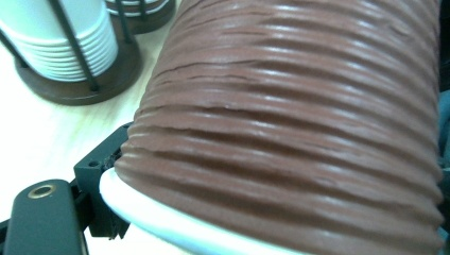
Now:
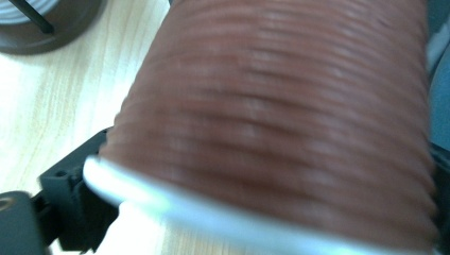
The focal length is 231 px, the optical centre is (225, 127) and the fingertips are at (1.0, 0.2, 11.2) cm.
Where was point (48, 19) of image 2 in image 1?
[96, 81]
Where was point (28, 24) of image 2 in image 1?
[80, 83]
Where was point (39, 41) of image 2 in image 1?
[85, 96]
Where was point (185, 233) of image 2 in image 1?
out of view
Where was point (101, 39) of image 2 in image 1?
[132, 100]
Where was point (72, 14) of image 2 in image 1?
[115, 79]
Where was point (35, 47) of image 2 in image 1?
[80, 99]
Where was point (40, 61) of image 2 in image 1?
[80, 111]
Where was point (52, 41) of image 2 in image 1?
[94, 97]
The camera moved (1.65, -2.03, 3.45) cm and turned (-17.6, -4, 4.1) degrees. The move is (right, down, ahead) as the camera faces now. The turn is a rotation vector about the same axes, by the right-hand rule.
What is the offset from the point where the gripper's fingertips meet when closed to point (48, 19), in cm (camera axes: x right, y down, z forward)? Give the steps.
Same point in image 1: (96, 81)
Lens distortion: small
With the camera's turn undone = (96, 81) rotated by (17.6, 4, -4.1) degrees = (98, 13)
Parallax in x = 98 - 48 = 50 px
Pixels from centre = 98 - 225 = -127 px
Depth = (focal length * move right - pixels from centre * move ahead) / parallax = (231 * 1.65 - (-127) * 3.45) / 50 = (381.15 - (-438.15)) / 50 = 819.3 / 50 = 16.4 cm
Right of the camera = (x - centre x) * depth / focal length = (48 - 225) * 16.4 / 231 = -12.6 cm
Down from the camera = (y - centre y) * depth / focal length = (19 - 127) * 16.4 / 231 = -7.7 cm
From the fingertips = (right, down, depth) - fingertips = (-12.6, -7.7, 16.4) - (1.0, 0.2, 11.2) = (-13.6, -7.9, 5.2) cm
Would the fingertips close on that exact spot? no
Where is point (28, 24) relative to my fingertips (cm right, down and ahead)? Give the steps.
Same point in image 1: (80, 83)
Lens distortion: small
With the camera's turn undone = (80, 83) rotated by (17.6, 4, -4.1) degrees = (82, 17)
Parallax in x = 82 - 28 = 54 px
Pixels from centre = 82 - 225 = -143 px
Depth = (focal length * move right - pixels from centre * move ahead) / parallax = (231 * 1.65 - (-143) * 3.45) / 54 = (381.15 - (-493.35)) / 54 = 874.5 / 54 = 16.2 cm
Right of the camera = (x - centre x) * depth / focal length = (28 - 225) * 16.2 / 231 = -13.8 cm
Down from the camera = (y - centre y) * depth / focal length = (24 - 127) * 16.2 / 231 = -7.2 cm
From the fingertips = (right, down, depth) - fingertips = (-13.8, -7.2, 16.2) - (1.0, 0.2, 11.2) = (-14.8, -7.4, 5.0) cm
Would the fingertips close on that exact spot? no
